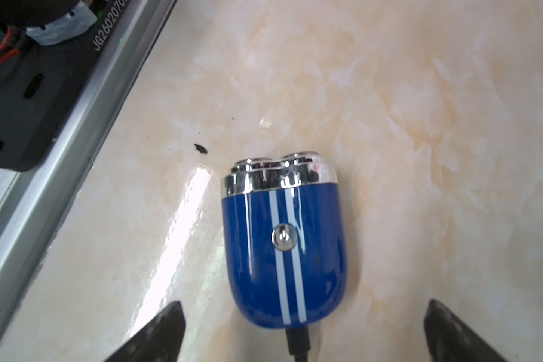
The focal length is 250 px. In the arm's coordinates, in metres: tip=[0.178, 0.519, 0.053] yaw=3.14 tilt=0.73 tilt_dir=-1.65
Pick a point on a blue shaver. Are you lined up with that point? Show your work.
Blue shaver: pixel (286, 253)
Going straight down, the gripper lands at: (305, 319)
Gap right in the image: about -0.007 m
Gap up in the image: about 0.023 m
Image right, in the arm's axes = (cos(yaw), sin(yaw)) = (cos(3.14), sin(3.14)) = (-1.000, 0.002)
Image up, in the arm's axes = (-sin(yaw), cos(yaw)) = (-0.002, -1.000)
Move = gap right * image right + gap up * image up = -0.007 * (-1.000, 0.002) + 0.023 * (-0.002, -1.000) = (0.007, -0.023) m
Goal = tip + move = (0.178, 0.519) + (0.007, -0.023) = (0.185, 0.496) m
Distance to move = sqrt(0.007^2 + (-0.023)^2) = 0.024 m
Lined up (within 0.02 m)? 0.024 >= 0.02, so no
